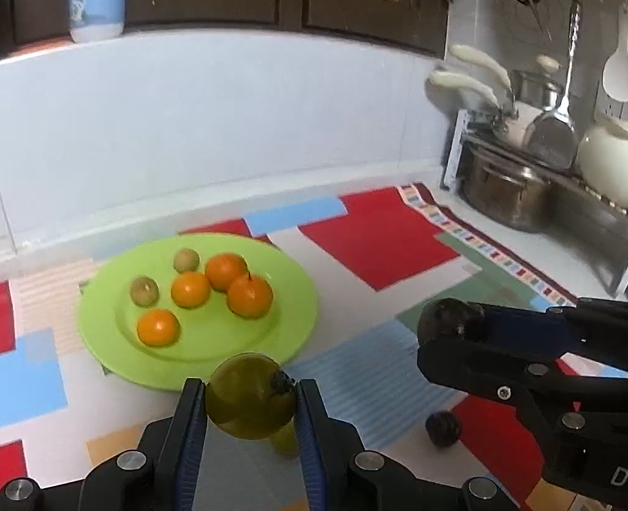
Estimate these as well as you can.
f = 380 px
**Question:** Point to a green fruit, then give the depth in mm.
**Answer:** column 250, row 396, 102 millimetres

